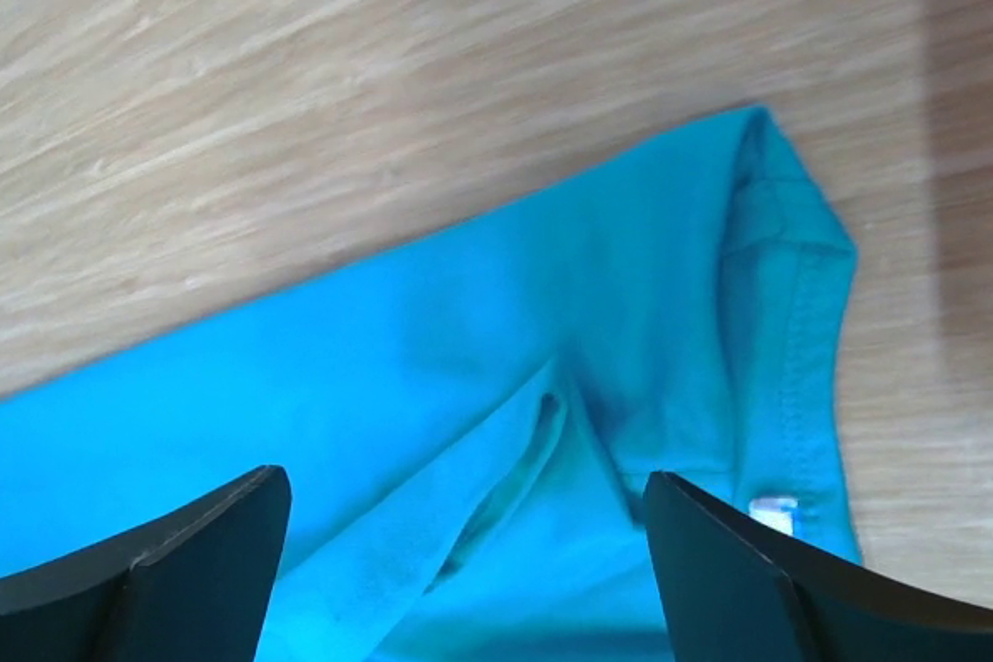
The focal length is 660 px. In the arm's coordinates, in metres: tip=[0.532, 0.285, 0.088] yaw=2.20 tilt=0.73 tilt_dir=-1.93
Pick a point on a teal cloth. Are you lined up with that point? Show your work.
Teal cloth: at (468, 396)
Going straight down, the gripper lands at: (537, 423)
Error right in the image ≈ -0.029 m
Error up in the image ≈ 0.000 m
Image right, in the arm's axes = (cos(yaw), sin(yaw)) = (cos(2.20), sin(2.20)) = (-0.589, 0.808)
Image up, in the arm's axes = (-sin(yaw), cos(yaw)) = (-0.808, -0.589)
Move = error right · image right + error up · image up = -0.029 · (-0.589, 0.808) + 0.000 · (-0.808, -0.589) = (0.017, -0.023) m
Target = tip + move = (0.532, 0.285) + (0.017, -0.023) = (0.549, 0.262) m
Distance to move = √(0.017² + (-0.023)²) = 0.029 m
Lined up (within 0.02 m)? 0.029 ≥ 0.02, so no
